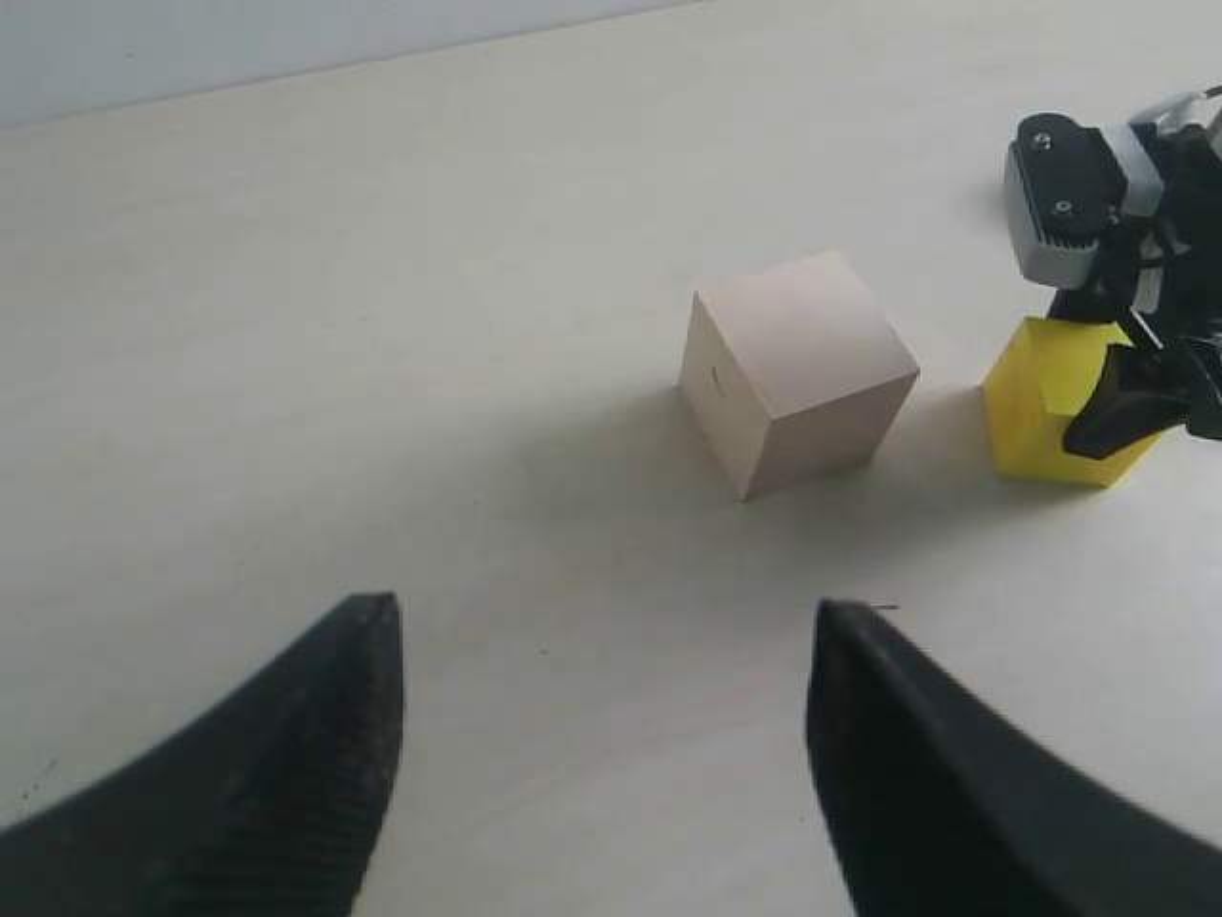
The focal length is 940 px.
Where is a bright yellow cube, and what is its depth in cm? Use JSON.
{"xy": [1035, 405], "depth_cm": 45.5}
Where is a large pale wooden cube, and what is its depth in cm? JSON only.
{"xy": [797, 373], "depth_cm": 42.6}
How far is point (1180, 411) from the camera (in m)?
0.381
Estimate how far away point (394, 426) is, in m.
0.493
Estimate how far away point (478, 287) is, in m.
0.548
